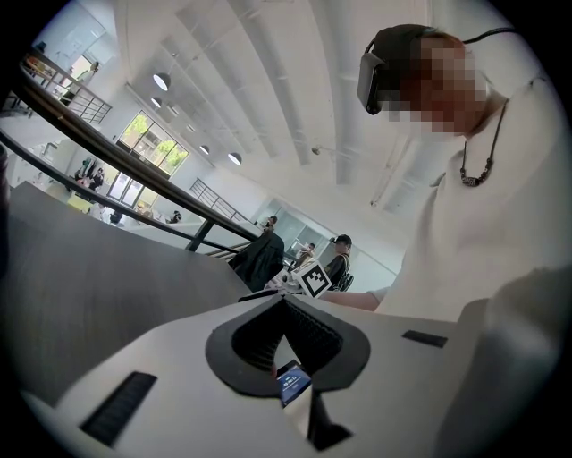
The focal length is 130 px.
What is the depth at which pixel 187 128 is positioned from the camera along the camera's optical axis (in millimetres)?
2996

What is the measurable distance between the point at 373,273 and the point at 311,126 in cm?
360.8

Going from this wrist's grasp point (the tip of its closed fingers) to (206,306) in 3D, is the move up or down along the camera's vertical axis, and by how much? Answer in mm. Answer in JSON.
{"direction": "down", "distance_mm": 232}

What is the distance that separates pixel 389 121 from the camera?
4.234 feet

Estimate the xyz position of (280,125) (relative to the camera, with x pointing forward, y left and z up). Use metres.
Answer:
(2.537, 0.108, 2.298)

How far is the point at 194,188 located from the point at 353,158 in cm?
485.5

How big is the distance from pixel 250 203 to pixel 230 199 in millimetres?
743

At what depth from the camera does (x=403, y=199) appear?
227.7cm

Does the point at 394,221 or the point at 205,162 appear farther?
the point at 205,162

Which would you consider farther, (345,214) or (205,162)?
(205,162)

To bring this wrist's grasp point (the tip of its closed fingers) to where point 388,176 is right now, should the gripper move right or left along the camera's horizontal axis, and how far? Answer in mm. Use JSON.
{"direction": "right", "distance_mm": 1836}

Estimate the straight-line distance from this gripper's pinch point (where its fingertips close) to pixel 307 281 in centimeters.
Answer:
16.7

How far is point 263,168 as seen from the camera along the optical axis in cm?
399.5

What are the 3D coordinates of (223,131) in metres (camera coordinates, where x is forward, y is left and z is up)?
(3.331, 1.837, 2.952)

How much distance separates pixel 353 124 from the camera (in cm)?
173.7

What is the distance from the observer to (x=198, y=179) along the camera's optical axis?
4123mm

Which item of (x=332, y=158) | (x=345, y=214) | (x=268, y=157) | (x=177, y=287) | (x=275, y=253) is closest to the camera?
(x=177, y=287)

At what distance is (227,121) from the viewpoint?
2.83 m

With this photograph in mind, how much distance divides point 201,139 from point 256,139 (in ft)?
6.80

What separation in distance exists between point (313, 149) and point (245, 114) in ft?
6.09

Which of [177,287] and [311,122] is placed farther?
[311,122]

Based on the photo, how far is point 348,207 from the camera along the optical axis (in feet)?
10.63

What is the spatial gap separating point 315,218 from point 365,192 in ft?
4.69

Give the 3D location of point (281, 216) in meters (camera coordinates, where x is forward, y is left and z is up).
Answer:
(4.237, 0.100, 0.445)

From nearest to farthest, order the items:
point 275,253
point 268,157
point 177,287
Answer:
point 177,287
point 275,253
point 268,157

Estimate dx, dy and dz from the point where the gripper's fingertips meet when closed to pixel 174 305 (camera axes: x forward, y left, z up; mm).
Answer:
(217, 360, -188)

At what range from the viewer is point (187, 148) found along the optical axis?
3439 millimetres
